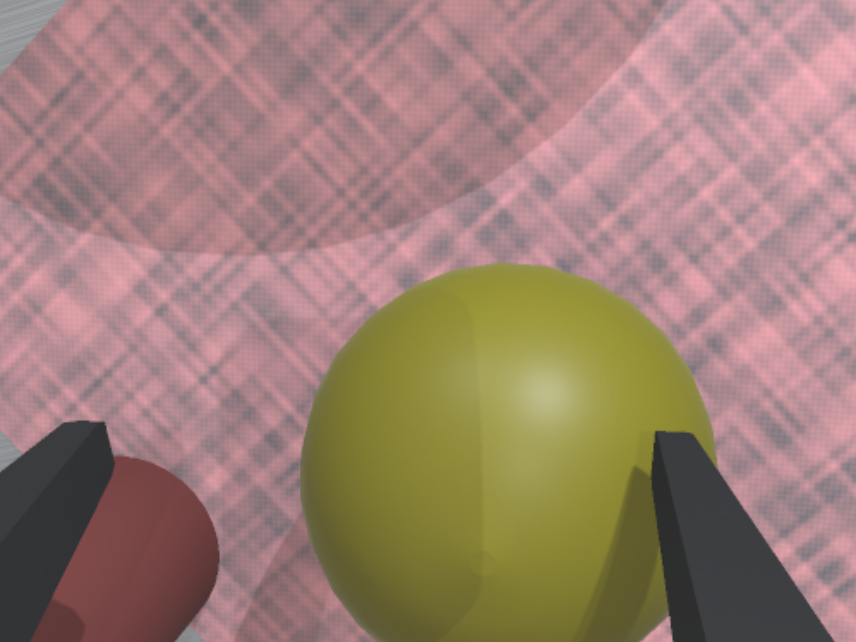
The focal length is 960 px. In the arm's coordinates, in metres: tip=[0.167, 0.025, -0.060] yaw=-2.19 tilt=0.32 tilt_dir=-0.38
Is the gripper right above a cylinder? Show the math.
Cylinder: at (124, 587)
Spot straight below the gripper: (384, 439)
Gap right in the picture ≈ -0.052 m
Gap up in the picture ≈ -0.039 m
Picture right, in the arm's axes = (cos(yaw), sin(yaw)) = (cos(-2.19), sin(-2.19)) = (-0.580, -0.814)
Picture up, in the arm's axes = (-sin(yaw), cos(yaw)) = (0.814, -0.580)
Move = gap right · picture right + gap up · picture up = -0.052 · (-0.580, -0.814) + (-0.039) · (0.814, -0.580) = (-0.002, 0.065) m
Goal = tip + move = (0.167, 0.025) + (-0.002, 0.065) = (0.165, 0.090) m
Distance to move = √((-0.002)² + 0.065²) = 0.065 m
Lined up (within 0.02 m)? 0.065 ≥ 0.02, so no
